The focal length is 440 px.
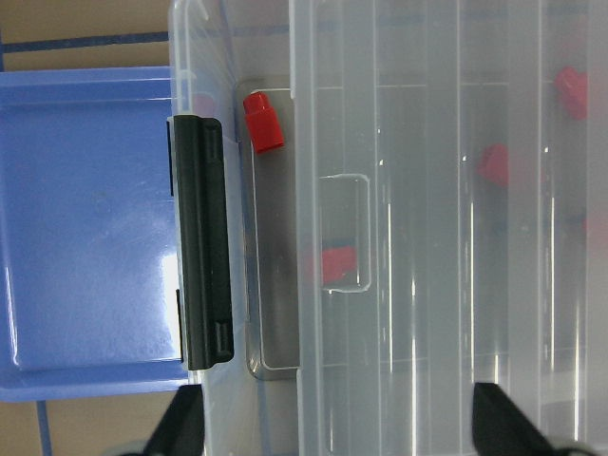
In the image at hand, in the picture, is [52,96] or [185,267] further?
[52,96]

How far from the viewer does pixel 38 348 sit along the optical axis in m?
0.47

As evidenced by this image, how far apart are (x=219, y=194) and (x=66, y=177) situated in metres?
0.25

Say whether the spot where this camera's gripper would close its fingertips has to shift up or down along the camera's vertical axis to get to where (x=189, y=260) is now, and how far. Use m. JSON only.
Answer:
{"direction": "up", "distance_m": 0.035}

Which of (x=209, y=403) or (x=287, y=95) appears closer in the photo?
(x=209, y=403)

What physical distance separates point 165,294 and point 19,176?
19.8 cm

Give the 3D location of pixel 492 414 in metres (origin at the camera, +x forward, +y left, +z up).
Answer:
(0.129, -0.055, -0.055)

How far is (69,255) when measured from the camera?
1.542 ft

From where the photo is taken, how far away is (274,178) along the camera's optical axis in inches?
18.92

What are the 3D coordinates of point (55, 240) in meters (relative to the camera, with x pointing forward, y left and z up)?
(0.469, 0.270, -0.014)

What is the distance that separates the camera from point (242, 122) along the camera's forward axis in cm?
47.5

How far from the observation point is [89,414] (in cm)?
47.7

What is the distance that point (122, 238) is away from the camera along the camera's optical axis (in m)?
0.47

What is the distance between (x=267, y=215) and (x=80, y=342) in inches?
9.62

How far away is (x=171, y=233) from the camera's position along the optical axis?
0.48 meters

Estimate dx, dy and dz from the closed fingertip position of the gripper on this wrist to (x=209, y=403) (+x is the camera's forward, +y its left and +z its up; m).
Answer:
(0.155, 0.082, -0.068)

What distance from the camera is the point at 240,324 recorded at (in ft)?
1.55

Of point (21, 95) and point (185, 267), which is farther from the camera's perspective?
point (21, 95)

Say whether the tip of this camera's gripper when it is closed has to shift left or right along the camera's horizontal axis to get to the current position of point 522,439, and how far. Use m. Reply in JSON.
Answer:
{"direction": "right", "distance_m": 0.043}

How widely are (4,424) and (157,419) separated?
164mm

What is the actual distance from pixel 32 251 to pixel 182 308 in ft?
0.84

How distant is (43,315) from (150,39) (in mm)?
318

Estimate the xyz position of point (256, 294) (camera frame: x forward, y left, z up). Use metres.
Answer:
(0.484, 0.057, -0.073)

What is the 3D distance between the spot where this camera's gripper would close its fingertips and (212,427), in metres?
0.20

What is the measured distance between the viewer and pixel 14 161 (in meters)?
0.46
